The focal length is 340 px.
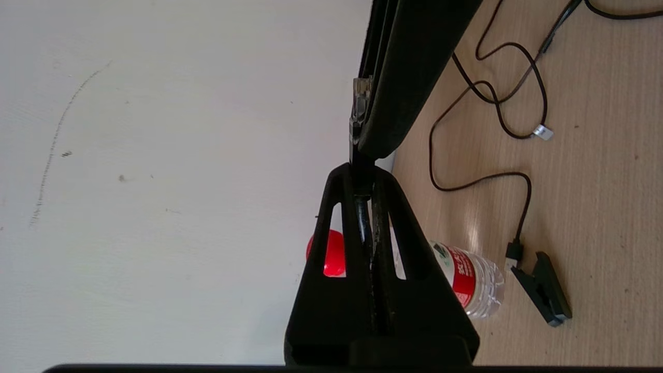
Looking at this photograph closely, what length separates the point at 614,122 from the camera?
29.3cm

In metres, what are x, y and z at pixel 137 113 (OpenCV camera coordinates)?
(-0.193, -0.077, 0.329)

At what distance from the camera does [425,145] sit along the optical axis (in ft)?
1.551

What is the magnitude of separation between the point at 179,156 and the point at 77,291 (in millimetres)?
152

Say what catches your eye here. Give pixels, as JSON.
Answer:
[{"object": "black ethernet cable", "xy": [364, 217]}]

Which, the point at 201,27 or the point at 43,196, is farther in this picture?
the point at 201,27

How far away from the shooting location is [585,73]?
1.063 ft

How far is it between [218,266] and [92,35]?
0.835 feet

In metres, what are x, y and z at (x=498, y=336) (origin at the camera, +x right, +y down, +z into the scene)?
(0.158, 0.139, 0.320)

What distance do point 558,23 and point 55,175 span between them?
518 millimetres

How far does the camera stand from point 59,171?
29.4 cm

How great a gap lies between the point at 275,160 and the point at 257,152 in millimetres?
24

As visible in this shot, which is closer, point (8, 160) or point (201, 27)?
point (8, 160)

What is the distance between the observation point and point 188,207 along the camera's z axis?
350 millimetres

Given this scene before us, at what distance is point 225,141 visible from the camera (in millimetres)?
374

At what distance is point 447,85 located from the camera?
469 mm

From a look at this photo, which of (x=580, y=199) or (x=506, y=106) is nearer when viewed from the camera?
(x=580, y=199)

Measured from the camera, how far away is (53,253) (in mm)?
288
